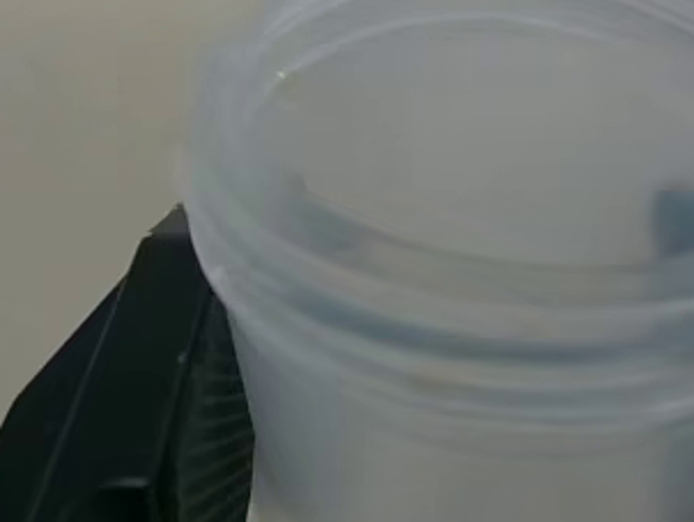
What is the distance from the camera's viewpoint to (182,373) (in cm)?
6.4

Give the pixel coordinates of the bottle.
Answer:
(527,270)

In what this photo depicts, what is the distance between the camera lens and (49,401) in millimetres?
66

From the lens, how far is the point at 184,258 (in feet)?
0.238

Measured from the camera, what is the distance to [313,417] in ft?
0.224

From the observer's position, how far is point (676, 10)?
0.246ft

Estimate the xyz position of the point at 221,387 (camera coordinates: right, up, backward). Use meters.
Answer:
(-0.009, -0.009, -0.070)

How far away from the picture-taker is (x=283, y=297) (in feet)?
0.213

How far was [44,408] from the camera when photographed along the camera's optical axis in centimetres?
6.6

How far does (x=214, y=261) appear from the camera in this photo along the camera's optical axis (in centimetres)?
6.9

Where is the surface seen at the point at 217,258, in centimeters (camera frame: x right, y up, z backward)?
(-0.9, 0.0, -6.8)
